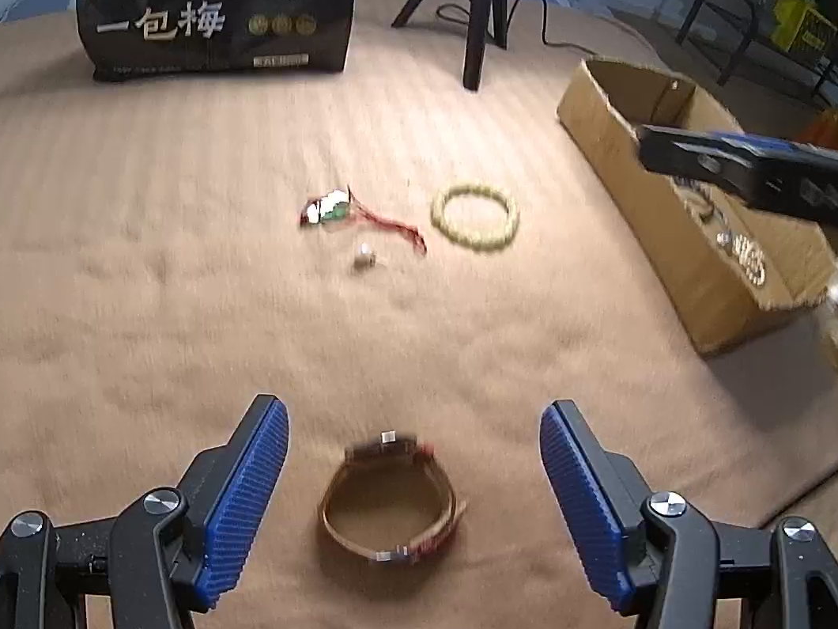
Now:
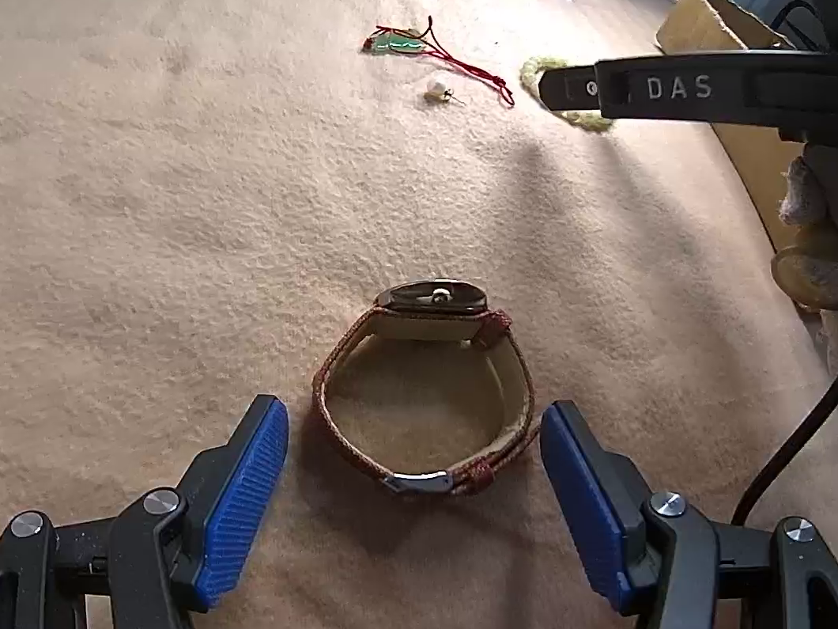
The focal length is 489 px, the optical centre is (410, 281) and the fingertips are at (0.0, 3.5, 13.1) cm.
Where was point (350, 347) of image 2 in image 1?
[335, 480]
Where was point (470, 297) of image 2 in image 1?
[406, 442]
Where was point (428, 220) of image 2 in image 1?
[372, 376]
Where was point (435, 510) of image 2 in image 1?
[405, 577]
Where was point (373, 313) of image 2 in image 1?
[345, 462]
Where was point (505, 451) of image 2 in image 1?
[441, 531]
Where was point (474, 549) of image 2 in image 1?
[436, 606]
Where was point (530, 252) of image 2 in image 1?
[449, 382]
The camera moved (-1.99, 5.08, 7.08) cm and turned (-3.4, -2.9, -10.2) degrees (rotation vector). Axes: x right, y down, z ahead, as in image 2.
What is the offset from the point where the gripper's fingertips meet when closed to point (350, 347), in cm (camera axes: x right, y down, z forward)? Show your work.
In image 1: (335, 480)
Lens distortion: too large to triangulate
Depth: about 12.9 cm
Right of the camera = (x - centre x) * depth / focal length = (350 - 410) * 12.9 / 489 = -1.6 cm
Down from the camera = (y - centre y) * depth / focal length = (347 - 281) * 12.9 / 489 = 1.7 cm
From the fingertips = (right, down, depth) - fingertips = (-1.6, 1.7, 12.9) - (0.0, 3.5, 13.1) = (-1.6, -1.8, -0.2) cm
Between the fingers? maybe
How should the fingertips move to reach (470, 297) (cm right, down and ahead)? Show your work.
In image 1: (406, 442)
Lens distortion: too large to triangulate
Depth: about 13.4 cm
Right of the camera = (x - centre x) * depth / focal length = (470 - 410) * 13.4 / 489 = 1.6 cm
Down from the camera = (y - centre y) * depth / focal length = (297 - 281) * 13.4 / 489 = 0.4 cm
From the fingertips = (right, down, depth) - fingertips = (1.6, 0.4, 13.4) - (0.0, 3.5, 13.1) = (1.6, -3.1, 0.3) cm
Between the fingers? no
